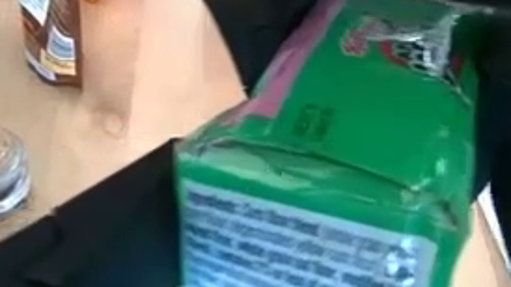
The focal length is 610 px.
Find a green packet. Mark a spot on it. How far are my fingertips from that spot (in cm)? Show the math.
Where the fingertips would meet: pixel (352, 166), depth ≈ 10.9 cm
Green packet: pixel (327, 172), depth ≈ 8.0 cm
Forward = object depth - fingertip depth = 8.0 - 10.9 = -2.9 cm
Right of the fingertips ≈ -0.6 cm
Down from the fingertips ≈ -0.4 cm
Total distance = √(forward² + right² + down²) = √((-2.9)² + (-0.6)² + (-0.4)²) = 3.0 cm
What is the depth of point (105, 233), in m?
0.07
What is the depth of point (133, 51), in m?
0.43
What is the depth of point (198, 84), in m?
0.43
